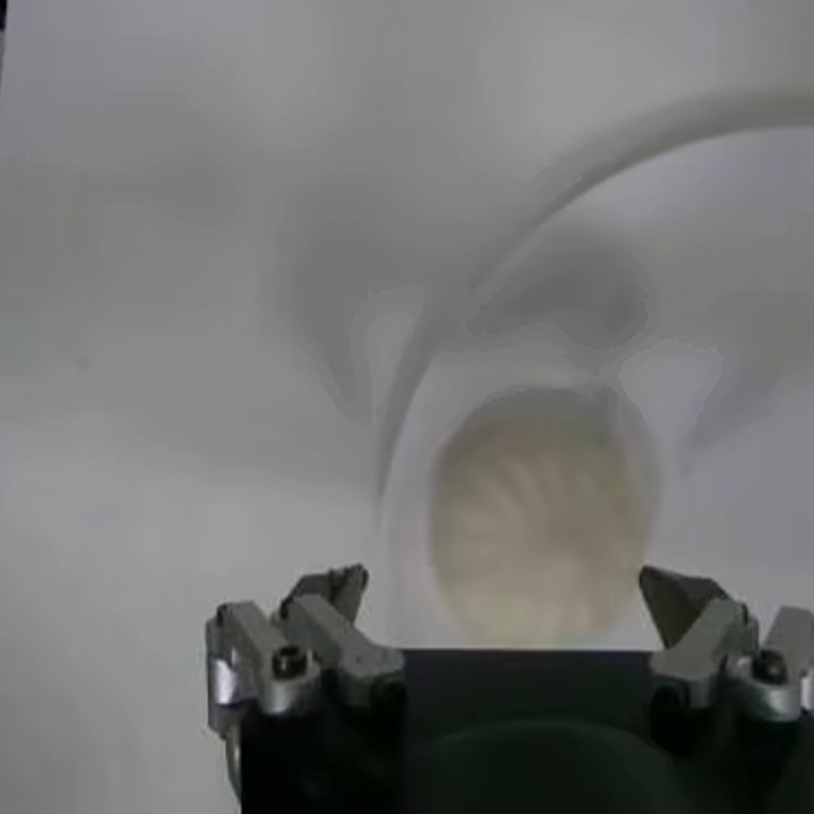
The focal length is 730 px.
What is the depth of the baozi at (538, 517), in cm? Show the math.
True span ≈ 8.3 cm
Edge pixels: (429, 541), (634, 497)
Apparent span = √((634 − 429)² + (541 − 497)²) = 210 px
Depth = focal length × true span / apparent span = 730 × 8.3 / 210 = 28.9 cm
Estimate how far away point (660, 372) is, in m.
0.284
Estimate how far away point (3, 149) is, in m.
0.289
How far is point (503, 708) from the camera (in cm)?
14.8
